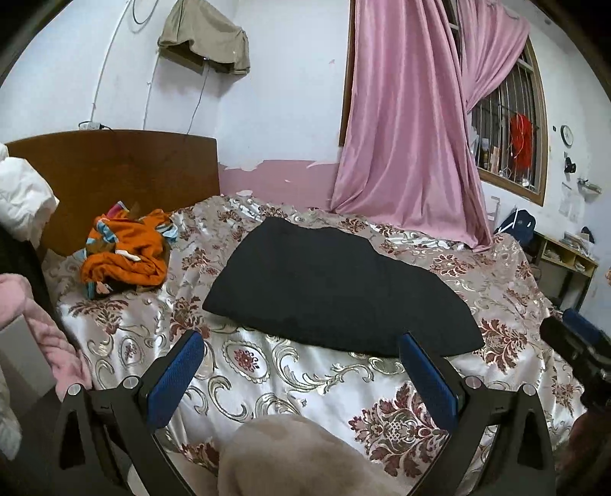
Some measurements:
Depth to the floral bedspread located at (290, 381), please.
12.8 inches

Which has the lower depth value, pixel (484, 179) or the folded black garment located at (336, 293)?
The folded black garment located at (336, 293)

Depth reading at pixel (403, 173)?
51.9 inches

